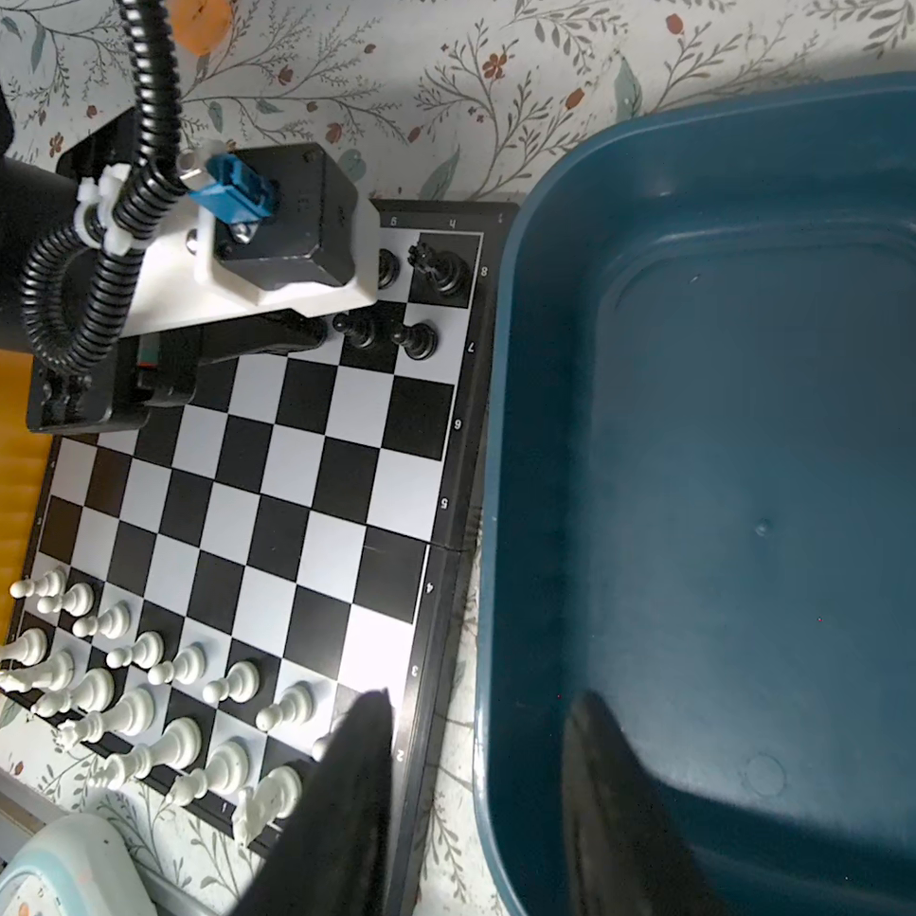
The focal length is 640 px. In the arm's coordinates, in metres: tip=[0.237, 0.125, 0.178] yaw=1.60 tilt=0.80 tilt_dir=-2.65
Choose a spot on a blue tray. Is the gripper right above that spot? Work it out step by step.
Blue tray: pixel (825, 534)
Going straight down, the gripper lands at: (655, 600)
Error right in the image: about 0.060 m
Error up in the image: about 0.023 m
Image right, in the arm's axes = (cos(yaw), sin(yaw)) = (cos(1.60), sin(1.60)) = (-0.029, 1.000)
Image up, in the arm's axes = (-sin(yaw), cos(yaw)) = (-1.000, -0.029)
Move = error right * image right + error up * image up = 0.060 * (-0.029, 1.000) + 0.023 * (-1.000, -0.029) = (-0.025, 0.059) m
Target = tip + move = (0.237, 0.125) + (-0.025, 0.059) = (0.212, 0.184) m
Distance to move = sqrt((-0.025)^2 + 0.059^2) = 0.064 m
Lined up (within 0.02 m)? 0.064 >= 0.02, so no
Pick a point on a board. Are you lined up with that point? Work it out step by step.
Board: pixel (269, 518)
Going straight down, the gripper lands at: (655, 600)
Error right in the image: about -0.177 m
Error up in the image: about 0.029 m
Image right, in the arm's axes = (cos(yaw), sin(yaw)) = (cos(1.60), sin(1.60)) = (-0.029, 1.000)
Image up, in the arm's axes = (-sin(yaw), cos(yaw)) = (-1.000, -0.029)
Move = error right * image right + error up * image up = -0.177 * (-0.029, 1.000) + 0.029 * (-1.000, -0.029) = (-0.024, -0.178) m
Target = tip + move = (0.237, 0.125) + (-0.024, -0.178) = (0.213, -0.053) m
Distance to move = sqrt((-0.024)^2 + (-0.178)^2) = 0.180 m
Lined up (within 0.02 m)? 0.180 >= 0.02, so no
